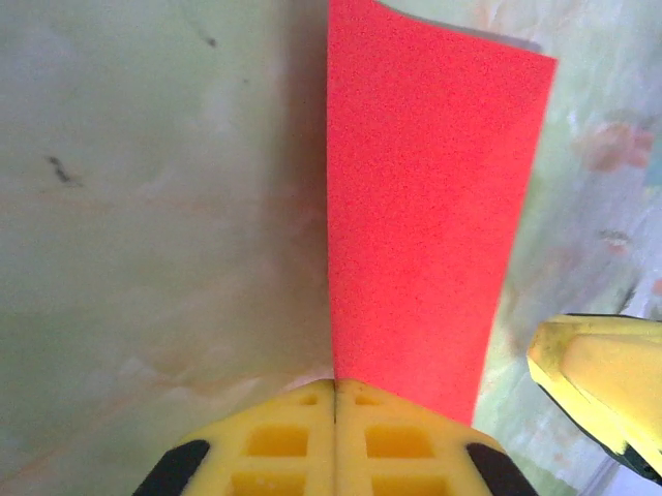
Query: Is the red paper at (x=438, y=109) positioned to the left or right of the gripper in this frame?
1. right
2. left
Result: 1. right
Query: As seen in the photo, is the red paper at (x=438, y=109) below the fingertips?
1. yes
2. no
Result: 2. no
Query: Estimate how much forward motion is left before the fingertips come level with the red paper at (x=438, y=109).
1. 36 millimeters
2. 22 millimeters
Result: 1. 36 millimeters
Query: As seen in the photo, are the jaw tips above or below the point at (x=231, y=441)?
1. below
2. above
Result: 2. above
